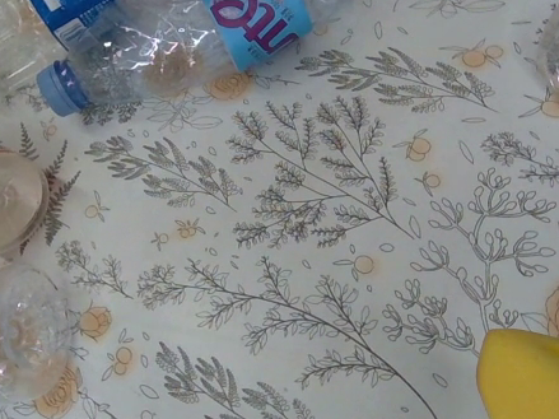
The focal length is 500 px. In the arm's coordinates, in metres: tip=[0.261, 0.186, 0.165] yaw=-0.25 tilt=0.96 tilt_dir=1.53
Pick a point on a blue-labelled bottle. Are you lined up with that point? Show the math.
Blue-labelled bottle: pixel (220, 13)
Where the gripper would land if it went straight down: (327, 399)
Gap right in the picture ~ -0.031 m
Gap up in the picture ~ 0.188 m
Picture right, in the arm's axes = (cos(yaw), sin(yaw)) = (cos(-0.25), sin(-0.25)) = (0.969, -0.247)
Picture up, in the arm's axes = (-sin(yaw), cos(yaw)) = (0.247, 0.969)
Move = gap right * picture right + gap up * picture up = -0.031 * (0.969, -0.247) + 0.188 * (0.247, 0.969) = (0.016, 0.190) m
Target = tip + move = (0.261, 0.186) + (0.016, 0.190) = (0.277, 0.376) m
Distance to move = sqrt(0.016**2 + 0.190**2) = 0.191 m
Lined up (within 0.02 m)? 0.191 >= 0.02, so no
